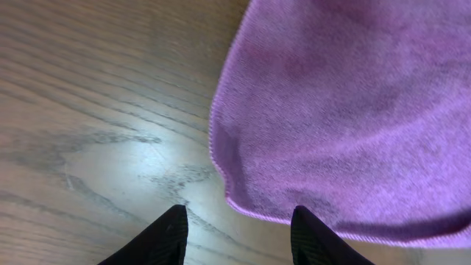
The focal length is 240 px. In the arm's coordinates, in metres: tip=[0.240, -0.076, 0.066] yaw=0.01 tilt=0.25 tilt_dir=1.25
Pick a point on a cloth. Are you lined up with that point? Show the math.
Cloth: at (341, 121)
Spot straight below the gripper: (228, 159)
Error right in the picture ≈ 0.081 m
Error up in the picture ≈ 0.024 m
Picture right, in the arm's axes = (cos(yaw), sin(yaw)) = (cos(0.01), sin(0.01)) = (1.000, 0.010)
Picture up, in the arm's axes = (-sin(yaw), cos(yaw)) = (-0.010, 1.000)
Move = error right × picture right + error up × picture up = 0.081 × (1.000, 0.010) + 0.024 × (-0.010, 1.000) = (0.081, 0.025) m
Target = tip + move = (0.240, -0.076) + (0.081, 0.025) = (0.321, -0.051) m
Distance to move = √(0.081² + 0.025²) = 0.085 m
Lined up (within 0.02 m)? 0.085 ≥ 0.02, so no
